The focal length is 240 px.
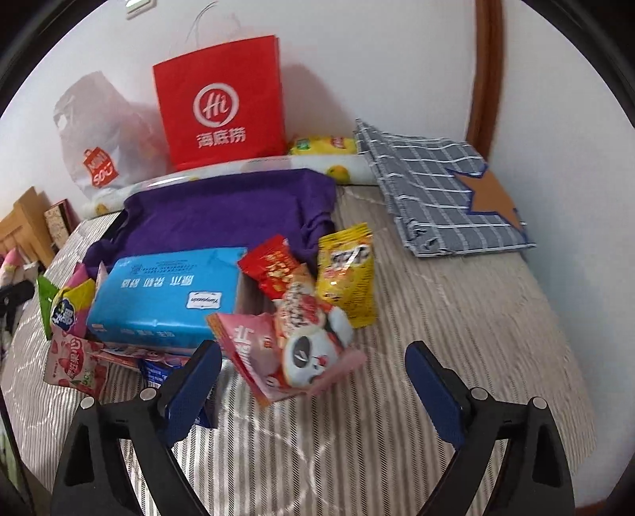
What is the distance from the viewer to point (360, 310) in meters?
0.20

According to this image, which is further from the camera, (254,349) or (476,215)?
(476,215)

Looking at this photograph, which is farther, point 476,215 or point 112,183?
point 112,183

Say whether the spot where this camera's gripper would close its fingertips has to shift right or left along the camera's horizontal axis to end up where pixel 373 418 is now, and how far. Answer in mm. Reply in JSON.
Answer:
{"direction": "right", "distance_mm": 44}

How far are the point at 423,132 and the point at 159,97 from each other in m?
0.58

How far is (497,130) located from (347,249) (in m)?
0.56

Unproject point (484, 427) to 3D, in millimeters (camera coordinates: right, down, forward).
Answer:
(51, 45, 48)

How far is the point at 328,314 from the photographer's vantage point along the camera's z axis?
13.6 cm

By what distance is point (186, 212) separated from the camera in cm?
34.5

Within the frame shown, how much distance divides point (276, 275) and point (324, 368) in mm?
93

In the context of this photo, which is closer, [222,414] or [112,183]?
[222,414]

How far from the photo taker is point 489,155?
43.6 centimetres

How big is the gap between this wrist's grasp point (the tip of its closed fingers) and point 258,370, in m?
0.04

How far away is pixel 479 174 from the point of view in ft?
1.17

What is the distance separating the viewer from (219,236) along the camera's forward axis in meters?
0.30

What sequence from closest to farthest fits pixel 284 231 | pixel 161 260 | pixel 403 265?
pixel 161 260 → pixel 403 265 → pixel 284 231

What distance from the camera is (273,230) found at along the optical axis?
30.3cm

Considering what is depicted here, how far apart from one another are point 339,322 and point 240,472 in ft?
0.44

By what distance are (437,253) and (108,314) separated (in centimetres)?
34.1

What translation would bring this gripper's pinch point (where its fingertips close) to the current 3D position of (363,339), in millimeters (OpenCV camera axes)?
(42, 19, 77)

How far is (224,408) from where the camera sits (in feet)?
0.53

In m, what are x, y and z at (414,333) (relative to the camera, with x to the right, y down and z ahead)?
(0.093, 0.054, 0.209)

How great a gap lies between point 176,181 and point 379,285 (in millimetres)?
372

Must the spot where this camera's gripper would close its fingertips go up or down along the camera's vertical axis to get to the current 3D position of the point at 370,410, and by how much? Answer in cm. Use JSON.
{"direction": "down", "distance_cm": 6.6}

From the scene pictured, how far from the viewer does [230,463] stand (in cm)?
13.1

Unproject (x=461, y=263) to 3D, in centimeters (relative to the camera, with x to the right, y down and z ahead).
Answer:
(18.9, -1.6, 27.2)

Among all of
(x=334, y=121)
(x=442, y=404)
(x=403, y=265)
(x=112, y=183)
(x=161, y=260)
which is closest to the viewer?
(x=442, y=404)
